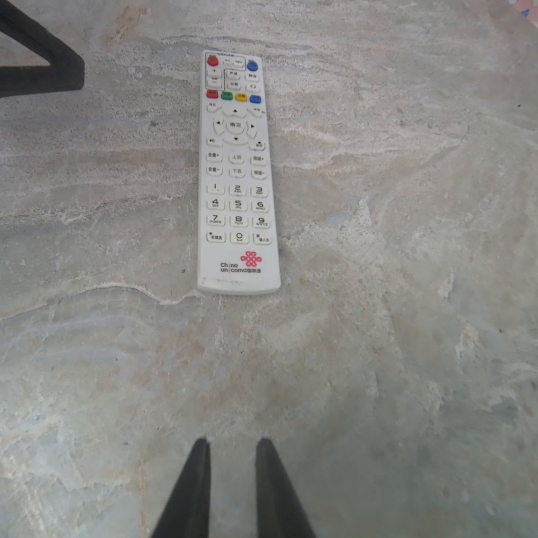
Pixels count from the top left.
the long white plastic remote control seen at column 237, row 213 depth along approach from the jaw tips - 13 centimeters
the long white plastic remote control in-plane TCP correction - 0 centimeters to the right, 3 centimeters up
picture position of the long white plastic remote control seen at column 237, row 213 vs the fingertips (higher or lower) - higher
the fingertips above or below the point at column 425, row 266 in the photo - below
